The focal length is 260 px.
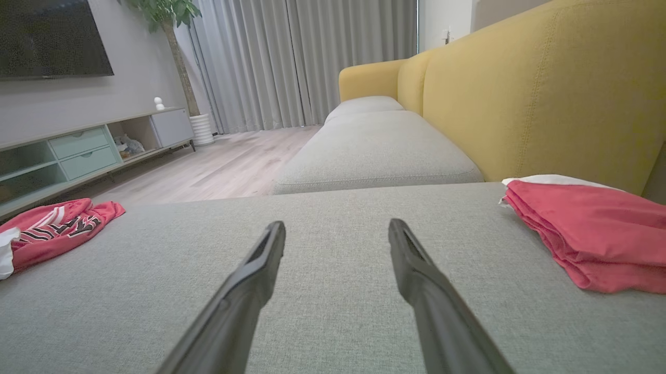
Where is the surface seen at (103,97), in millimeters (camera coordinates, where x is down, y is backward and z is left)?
(-1006, -2244, 2091)

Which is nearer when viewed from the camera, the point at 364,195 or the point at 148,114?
the point at 364,195

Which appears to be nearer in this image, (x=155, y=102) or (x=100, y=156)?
(x=100, y=156)

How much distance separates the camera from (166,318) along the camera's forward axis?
0.793ft

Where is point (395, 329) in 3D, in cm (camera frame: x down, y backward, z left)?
(9.9, -20.7, -5.0)

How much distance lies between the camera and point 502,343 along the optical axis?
18.7cm

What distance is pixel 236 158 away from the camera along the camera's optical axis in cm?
241.7

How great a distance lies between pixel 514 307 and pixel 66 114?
9.814ft

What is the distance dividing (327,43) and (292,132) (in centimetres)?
123.0

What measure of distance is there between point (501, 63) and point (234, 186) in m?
1.549

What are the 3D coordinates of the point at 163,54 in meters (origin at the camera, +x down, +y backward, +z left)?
(-1.802, -2.933, 2.000)

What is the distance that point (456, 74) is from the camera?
904 millimetres

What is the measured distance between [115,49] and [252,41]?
5.177ft

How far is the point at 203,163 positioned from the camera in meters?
2.417

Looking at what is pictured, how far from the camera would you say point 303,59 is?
11.091ft

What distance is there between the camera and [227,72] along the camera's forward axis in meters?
3.545

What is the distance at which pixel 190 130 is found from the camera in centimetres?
286.5

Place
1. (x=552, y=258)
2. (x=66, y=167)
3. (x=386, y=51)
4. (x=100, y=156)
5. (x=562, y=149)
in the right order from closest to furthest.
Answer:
(x=552, y=258), (x=562, y=149), (x=66, y=167), (x=100, y=156), (x=386, y=51)

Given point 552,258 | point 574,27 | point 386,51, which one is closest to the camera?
point 552,258

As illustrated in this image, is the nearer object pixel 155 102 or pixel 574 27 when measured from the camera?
pixel 574 27

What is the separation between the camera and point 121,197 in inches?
70.25

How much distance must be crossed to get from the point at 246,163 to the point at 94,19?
191.5cm

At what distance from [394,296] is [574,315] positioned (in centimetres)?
14.3
